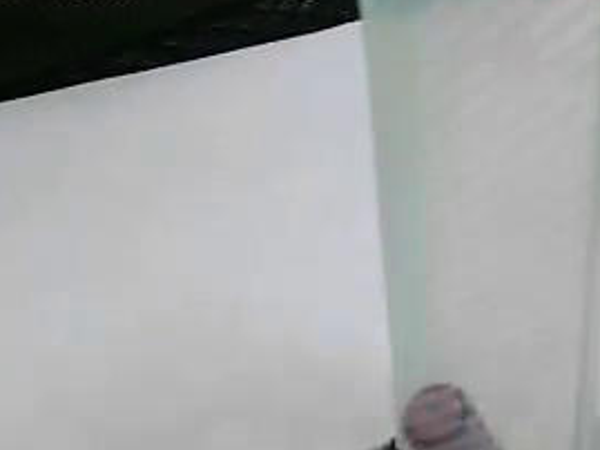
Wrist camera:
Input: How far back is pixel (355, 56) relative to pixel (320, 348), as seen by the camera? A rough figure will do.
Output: About 12cm.
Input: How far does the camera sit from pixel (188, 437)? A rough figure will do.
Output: About 31cm.
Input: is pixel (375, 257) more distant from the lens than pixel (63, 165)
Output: No.
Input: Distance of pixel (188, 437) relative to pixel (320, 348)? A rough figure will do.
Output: About 5cm.
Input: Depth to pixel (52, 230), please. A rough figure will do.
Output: About 40cm.
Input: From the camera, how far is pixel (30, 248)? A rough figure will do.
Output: About 39cm.
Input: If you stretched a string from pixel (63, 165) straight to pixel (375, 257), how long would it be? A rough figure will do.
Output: About 15cm.
